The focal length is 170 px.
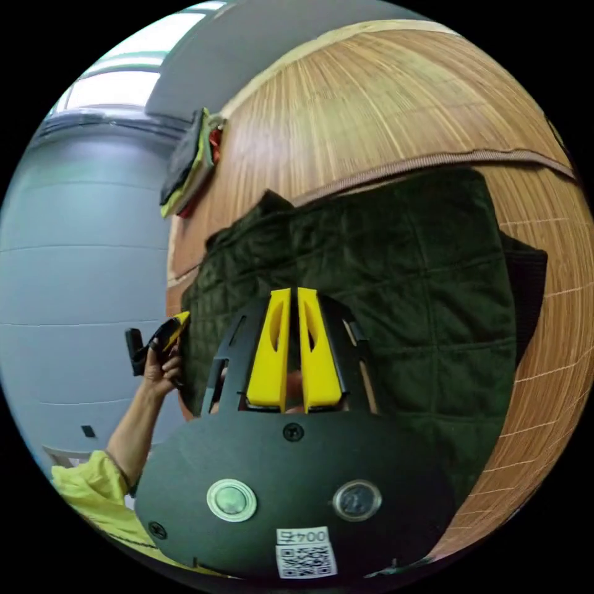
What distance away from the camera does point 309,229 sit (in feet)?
0.536

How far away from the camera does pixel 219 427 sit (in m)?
0.044

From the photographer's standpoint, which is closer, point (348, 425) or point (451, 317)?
point (348, 425)

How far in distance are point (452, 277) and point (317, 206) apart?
0.434 ft

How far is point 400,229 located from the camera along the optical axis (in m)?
0.110

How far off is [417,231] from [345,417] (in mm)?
127

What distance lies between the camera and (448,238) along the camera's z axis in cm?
8.8

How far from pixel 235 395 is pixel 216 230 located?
339 millimetres

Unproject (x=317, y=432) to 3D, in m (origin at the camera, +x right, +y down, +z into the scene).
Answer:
(0.006, 0.040, 0.045)

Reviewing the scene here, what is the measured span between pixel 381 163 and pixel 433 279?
0.110 m

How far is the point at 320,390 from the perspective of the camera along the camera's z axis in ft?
0.207

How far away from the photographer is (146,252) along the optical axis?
34.90 inches

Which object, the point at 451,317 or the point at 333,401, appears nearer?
the point at 333,401

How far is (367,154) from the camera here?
0.389 feet

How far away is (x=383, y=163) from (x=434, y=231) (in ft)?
0.254

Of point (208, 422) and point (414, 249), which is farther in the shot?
point (414, 249)

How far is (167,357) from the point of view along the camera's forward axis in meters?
0.318

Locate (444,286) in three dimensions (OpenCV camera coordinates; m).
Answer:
(0.097, -0.011, 0.091)

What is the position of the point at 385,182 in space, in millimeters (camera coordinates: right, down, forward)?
(72, -100, 113)

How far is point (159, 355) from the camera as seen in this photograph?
11.60 inches
